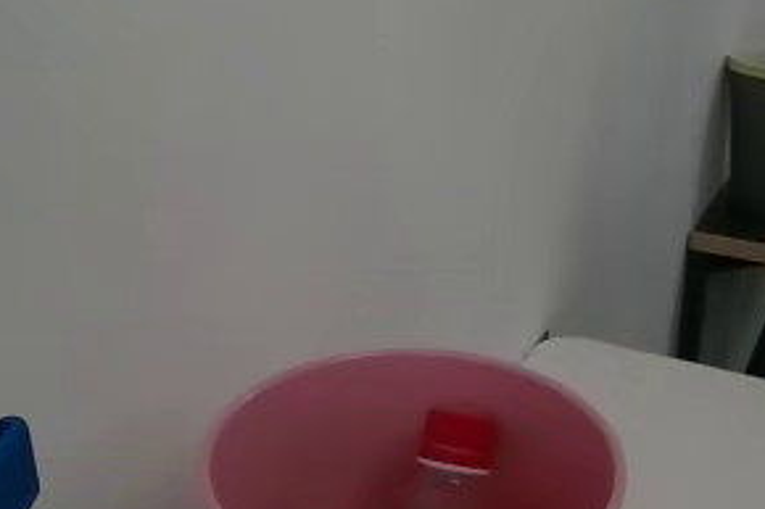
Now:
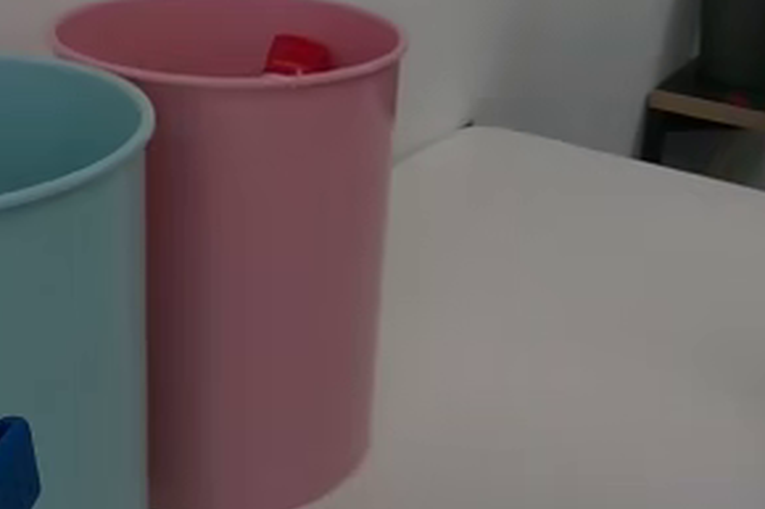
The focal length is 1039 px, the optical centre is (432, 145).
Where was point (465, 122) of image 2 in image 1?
[542, 335]
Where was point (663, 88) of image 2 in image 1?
[703, 228]
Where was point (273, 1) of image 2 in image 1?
[418, 361]
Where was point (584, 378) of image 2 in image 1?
out of view
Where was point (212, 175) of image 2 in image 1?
out of view
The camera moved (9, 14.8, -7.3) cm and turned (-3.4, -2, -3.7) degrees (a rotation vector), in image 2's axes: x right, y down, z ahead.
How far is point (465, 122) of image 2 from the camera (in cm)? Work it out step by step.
Same point in image 1: (542, 335)
Lens distortion: small
Corrected for the turn = (542, 335) rotated by (3.4, 2, 3.7) degrees = (567, 280)
Shift in y = 280 − 122 = 158 px
Pixels from centre = 280 − 145 = 135 px
Depth = (focal length × move down − pixels from centre × move ahead) / shift = (1039 × 14.8 − 135 × (-7.3)) / 158 = (15377.2 − (-985.5)) / 158 = 16362.7 / 158 = 103.6 cm
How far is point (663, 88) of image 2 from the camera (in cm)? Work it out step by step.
Same point in image 1: (703, 228)
Lens distortion: small
Corrected for the turn = (703, 228) rotated by (3.4, 2, 3.7) degrees = (737, 185)
Shift in y = 185 − 88 = 97 px
Pixels from centre = 185 − 145 = 40 px
Depth = (focal length × move down − pixels from centre × move ahead) / shift = (1039 × 14.8 − 40 × (-7.3)) / 97 = (15377.2 − (-292)) / 97 = 15669.2 / 97 = 161.5 cm
